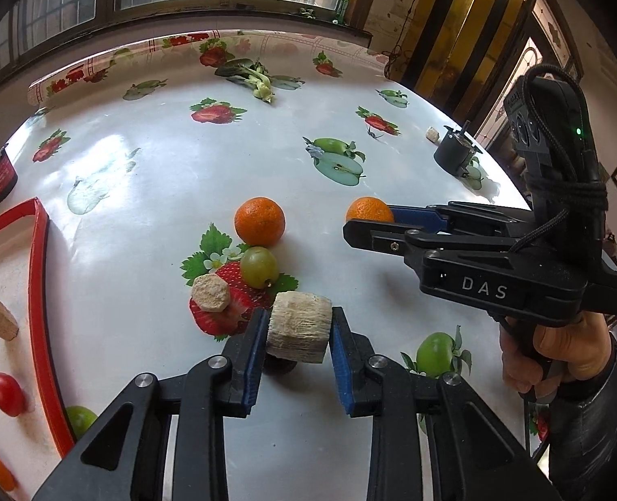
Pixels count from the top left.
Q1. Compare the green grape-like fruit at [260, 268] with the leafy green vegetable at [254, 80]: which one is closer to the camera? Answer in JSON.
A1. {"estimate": "green grape-like fruit"}

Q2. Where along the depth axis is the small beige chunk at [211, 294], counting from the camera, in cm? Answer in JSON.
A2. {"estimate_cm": 13.8}

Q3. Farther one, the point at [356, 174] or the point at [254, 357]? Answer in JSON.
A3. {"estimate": "point at [356, 174]"}

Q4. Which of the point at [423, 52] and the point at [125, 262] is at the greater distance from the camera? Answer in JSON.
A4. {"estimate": "point at [423, 52]"}

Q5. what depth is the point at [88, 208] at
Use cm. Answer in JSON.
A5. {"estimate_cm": 16.0}

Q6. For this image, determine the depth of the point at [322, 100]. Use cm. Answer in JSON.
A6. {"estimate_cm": 37.5}

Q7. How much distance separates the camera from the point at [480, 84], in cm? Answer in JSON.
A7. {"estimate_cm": 99.9}

